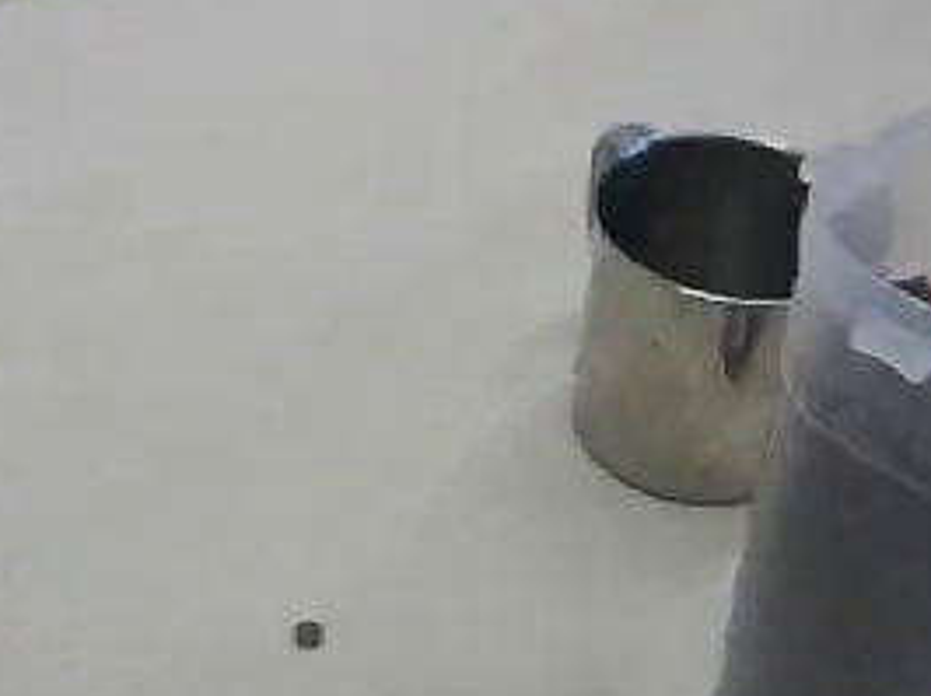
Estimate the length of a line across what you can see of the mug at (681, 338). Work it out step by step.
True size: about 11.2 cm
Edges: (665, 500), (702, 134)
Size in the image = sqrt((702 - 665)^2 + (500 - 134)^2) = 368 px
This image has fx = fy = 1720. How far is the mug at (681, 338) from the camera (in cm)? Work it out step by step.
Depth = focal length * true size / size in the image = 1720 * 11.2 / 368 = 52.3 cm
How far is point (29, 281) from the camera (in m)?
0.61
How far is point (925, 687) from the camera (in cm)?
38.6
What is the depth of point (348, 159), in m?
0.67
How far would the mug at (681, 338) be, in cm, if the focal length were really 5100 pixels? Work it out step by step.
Depth = focal length * true size / size in the image = 5100 * 11.2 / 368 = 155.2 cm
